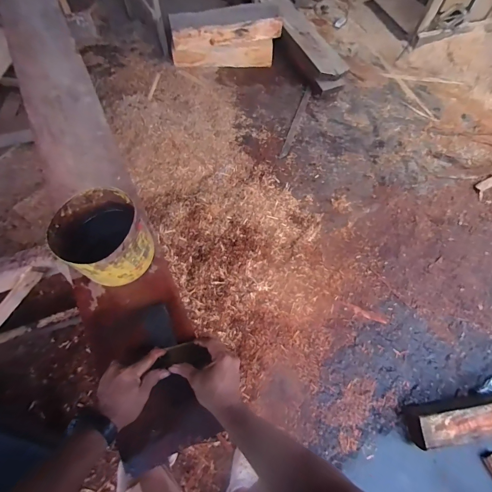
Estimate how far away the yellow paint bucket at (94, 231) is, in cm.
62.7
